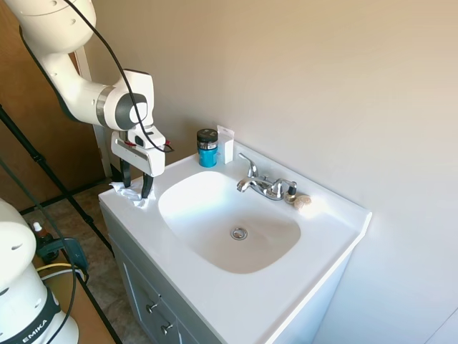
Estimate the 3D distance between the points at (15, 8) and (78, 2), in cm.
8.1
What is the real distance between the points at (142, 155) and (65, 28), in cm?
37.0
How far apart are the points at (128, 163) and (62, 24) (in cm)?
46.3
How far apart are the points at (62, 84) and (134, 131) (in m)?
0.185
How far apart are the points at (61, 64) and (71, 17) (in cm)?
17.2
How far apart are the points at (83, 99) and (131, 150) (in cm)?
19.5
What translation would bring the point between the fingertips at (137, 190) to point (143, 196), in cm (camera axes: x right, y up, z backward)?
3.0, -1.2, 3.7
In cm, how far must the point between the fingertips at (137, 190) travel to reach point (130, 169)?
6.7
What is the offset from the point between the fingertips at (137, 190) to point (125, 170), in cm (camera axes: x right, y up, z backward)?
-3.0, 6.0, 1.1
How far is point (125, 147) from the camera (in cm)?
78.7
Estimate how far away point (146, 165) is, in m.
0.745
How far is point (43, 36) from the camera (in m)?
0.429
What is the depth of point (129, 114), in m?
0.620
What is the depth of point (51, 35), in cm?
42.5
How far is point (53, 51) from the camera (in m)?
0.461
